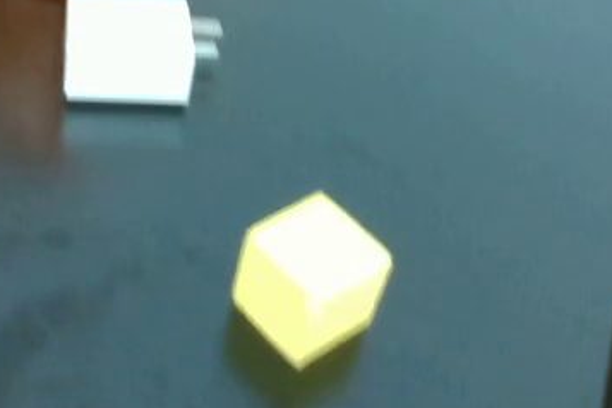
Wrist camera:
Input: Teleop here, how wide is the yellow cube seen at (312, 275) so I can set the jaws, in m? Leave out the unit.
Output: 0.051
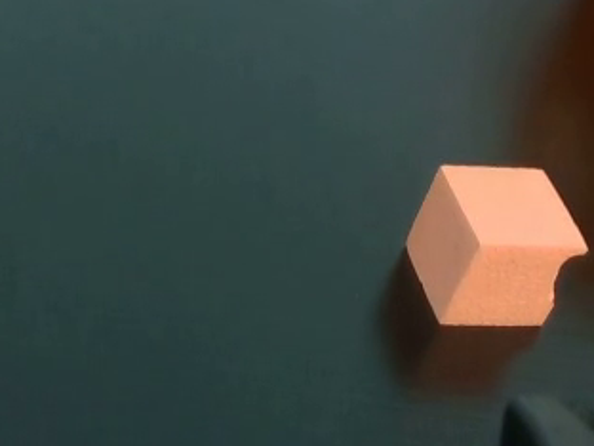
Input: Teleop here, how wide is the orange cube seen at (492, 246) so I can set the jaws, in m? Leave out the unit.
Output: 0.060
